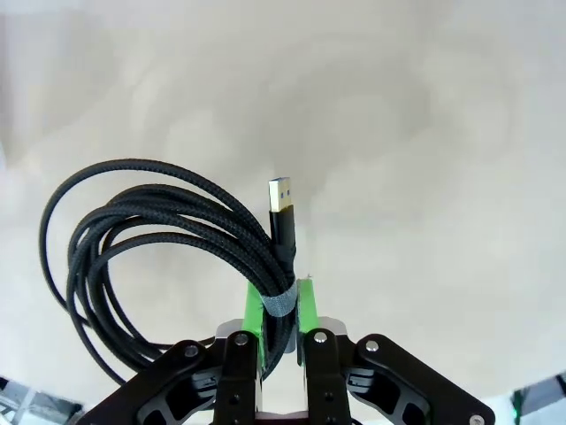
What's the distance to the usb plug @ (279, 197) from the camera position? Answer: 0.121 m.
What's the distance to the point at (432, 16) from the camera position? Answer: 0.156 m.
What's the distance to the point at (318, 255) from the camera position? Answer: 0.235 m.
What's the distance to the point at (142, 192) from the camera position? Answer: 0.119 m.
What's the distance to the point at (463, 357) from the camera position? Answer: 0.289 m.
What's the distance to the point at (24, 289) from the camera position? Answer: 0.268 m.
